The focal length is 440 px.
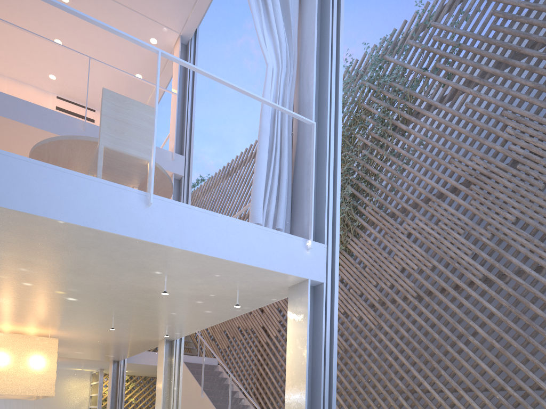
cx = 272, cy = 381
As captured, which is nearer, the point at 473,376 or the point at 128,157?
the point at 128,157

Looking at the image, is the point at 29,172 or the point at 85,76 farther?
the point at 85,76

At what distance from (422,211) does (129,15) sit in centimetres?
344

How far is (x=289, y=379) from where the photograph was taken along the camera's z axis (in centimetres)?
187

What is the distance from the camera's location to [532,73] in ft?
9.74

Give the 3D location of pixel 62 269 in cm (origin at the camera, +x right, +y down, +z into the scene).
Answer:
(-85, -45, 177)

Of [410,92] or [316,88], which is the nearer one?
[316,88]

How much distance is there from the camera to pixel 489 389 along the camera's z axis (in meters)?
2.96

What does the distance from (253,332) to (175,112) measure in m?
2.46

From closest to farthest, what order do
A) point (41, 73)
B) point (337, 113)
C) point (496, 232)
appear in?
point (337, 113) → point (496, 232) → point (41, 73)

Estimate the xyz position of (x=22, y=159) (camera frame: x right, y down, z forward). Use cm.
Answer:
(-72, -64, 127)

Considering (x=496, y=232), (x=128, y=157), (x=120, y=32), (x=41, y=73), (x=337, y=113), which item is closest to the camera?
(x=120, y=32)

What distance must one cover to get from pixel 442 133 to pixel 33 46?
138 inches

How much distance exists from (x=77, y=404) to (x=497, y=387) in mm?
5667

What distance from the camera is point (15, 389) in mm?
2989

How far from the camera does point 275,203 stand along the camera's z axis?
1.86 m

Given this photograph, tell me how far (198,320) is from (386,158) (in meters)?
2.49

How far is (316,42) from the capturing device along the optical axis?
6.17 feet

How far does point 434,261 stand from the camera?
3369 mm

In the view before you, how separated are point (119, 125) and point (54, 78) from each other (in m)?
3.48

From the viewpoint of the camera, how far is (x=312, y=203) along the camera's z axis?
5.88ft

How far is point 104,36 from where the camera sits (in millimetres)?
3609

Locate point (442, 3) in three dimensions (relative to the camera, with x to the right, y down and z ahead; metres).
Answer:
(1.37, -3.07, 3.56)
